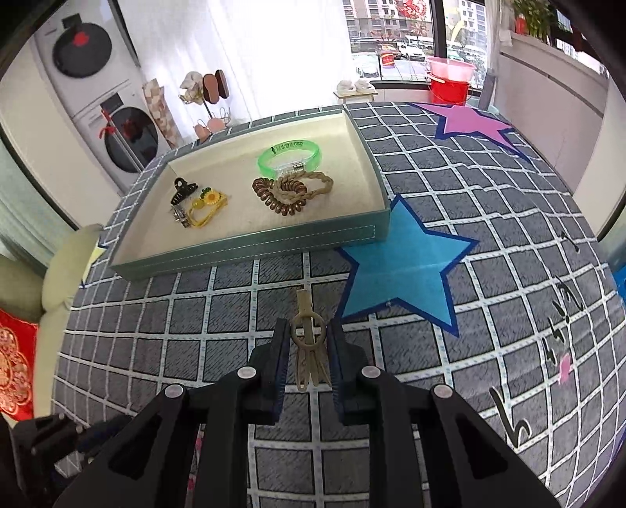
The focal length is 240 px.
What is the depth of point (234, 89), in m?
1.373
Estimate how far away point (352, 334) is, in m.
0.152
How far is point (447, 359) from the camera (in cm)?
12.7
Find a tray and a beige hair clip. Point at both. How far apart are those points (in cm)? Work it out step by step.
Tray: pixel (250, 250), depth ≈ 19.1 cm
Beige hair clip: pixel (307, 336), depth ≈ 12.0 cm
Gap in the image plane ≈ 6.7 cm
Depth gap = 19.1 - 12.0 = 7.1 cm
Straight-line distance = sqrt(gap in the image plane^2 + depth gap^2) = sqrt(6.7^2 + 7.1^2) = 9.8 cm
